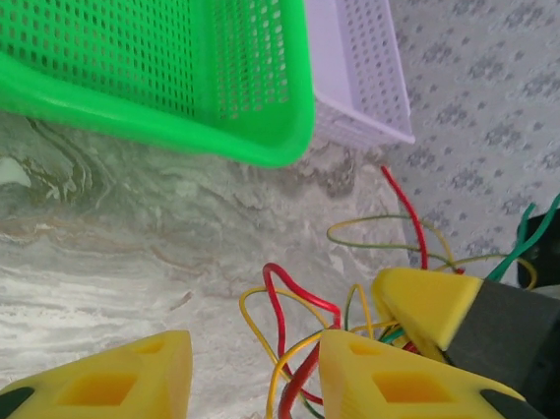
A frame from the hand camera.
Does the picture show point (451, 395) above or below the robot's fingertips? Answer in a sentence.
In the picture, point (451, 395) is below the robot's fingertips.
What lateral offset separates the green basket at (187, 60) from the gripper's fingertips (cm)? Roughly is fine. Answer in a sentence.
The lateral shift required before the jaws line up with the green basket at (187, 60) is 6cm left.
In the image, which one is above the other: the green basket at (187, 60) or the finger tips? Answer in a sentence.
In the image, the green basket at (187, 60) is above the finger tips.
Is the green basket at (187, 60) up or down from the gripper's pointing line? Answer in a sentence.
In the end effector's frame, the vertical direction toward the green basket at (187, 60) is up.
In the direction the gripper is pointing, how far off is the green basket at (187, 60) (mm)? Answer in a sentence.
Depth-wise, along the approach, the green basket at (187, 60) lies in front of the fingers by 303mm.
